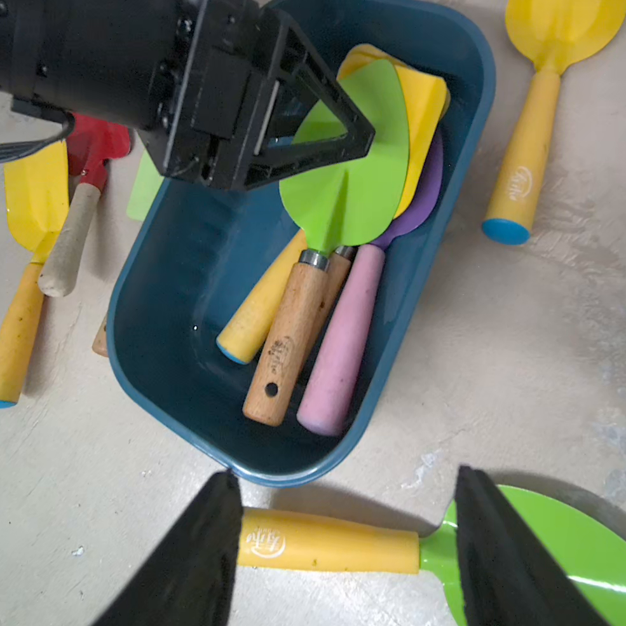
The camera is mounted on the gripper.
**Relative to the yellow handle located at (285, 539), is the yellow shovel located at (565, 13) on the left or the right in the image? Format: JSON**
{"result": "right"}

**With the yellow handle as the fixed target, is the yellow shovel moved down or up in the image? Format: JSON**
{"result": "down"}

